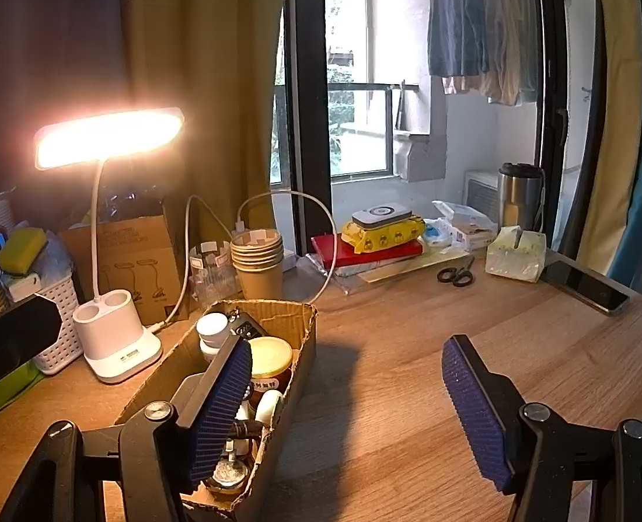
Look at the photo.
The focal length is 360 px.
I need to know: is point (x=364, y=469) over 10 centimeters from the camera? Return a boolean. true
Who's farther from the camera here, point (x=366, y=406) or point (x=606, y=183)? point (x=606, y=183)
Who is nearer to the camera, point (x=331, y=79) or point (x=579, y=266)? point (x=579, y=266)
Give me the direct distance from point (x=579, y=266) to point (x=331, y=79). 219.4 centimeters
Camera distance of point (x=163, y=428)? 7.3 centimeters
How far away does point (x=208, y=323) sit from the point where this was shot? 36.0 centimeters
